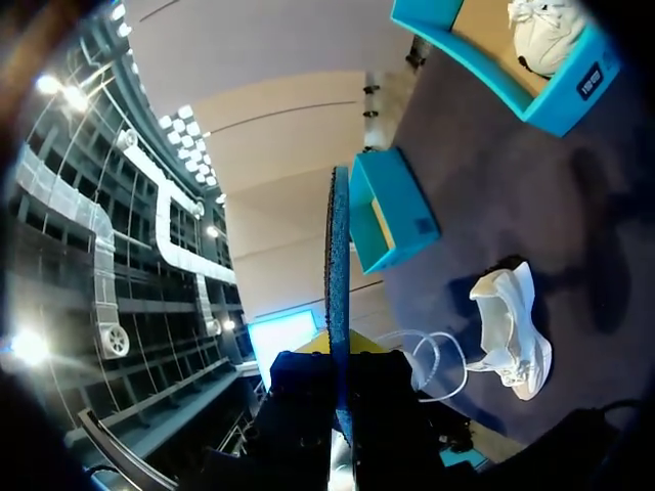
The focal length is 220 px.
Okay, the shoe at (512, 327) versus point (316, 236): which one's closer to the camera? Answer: the shoe at (512, 327)
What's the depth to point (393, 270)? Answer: 915 mm
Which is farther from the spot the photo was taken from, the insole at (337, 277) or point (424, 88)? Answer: point (424, 88)
